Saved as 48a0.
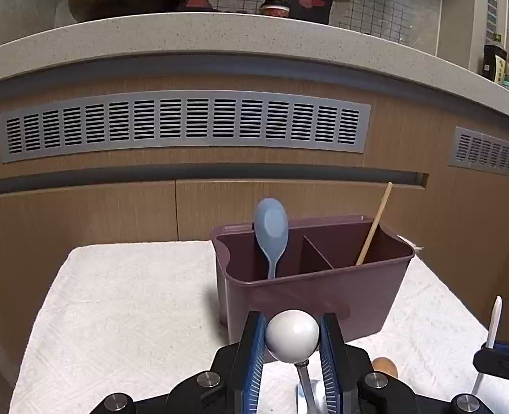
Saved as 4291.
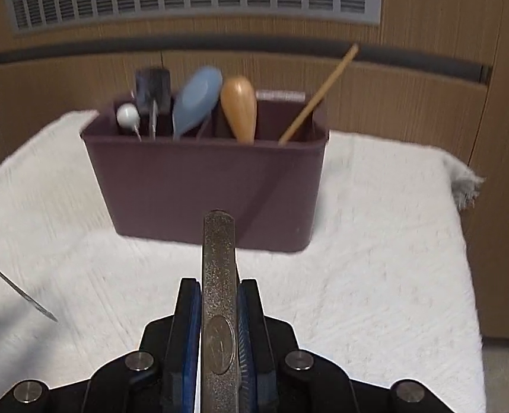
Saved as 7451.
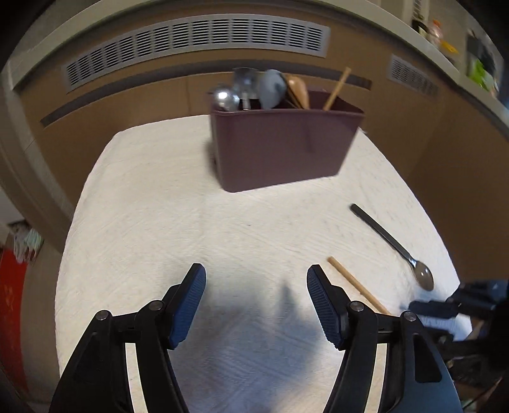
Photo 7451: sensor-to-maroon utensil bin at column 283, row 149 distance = 20.4 cm.
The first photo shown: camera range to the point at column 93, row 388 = 21.9 cm.
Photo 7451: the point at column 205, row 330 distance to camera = 14.1 cm.
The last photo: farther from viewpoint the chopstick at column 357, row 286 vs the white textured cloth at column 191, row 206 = The white textured cloth.
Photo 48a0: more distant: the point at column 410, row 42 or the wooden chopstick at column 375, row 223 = The point at column 410, row 42.
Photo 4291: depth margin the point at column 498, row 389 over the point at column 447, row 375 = 42.5 cm.
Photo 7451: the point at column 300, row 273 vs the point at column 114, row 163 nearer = The point at column 300, row 273.
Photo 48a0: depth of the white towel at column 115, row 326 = 29.3 cm.
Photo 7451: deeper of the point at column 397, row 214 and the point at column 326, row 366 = The point at column 397, row 214.
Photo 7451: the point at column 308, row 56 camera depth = 29.9 cm.
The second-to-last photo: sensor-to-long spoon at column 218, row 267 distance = 13.0 cm.
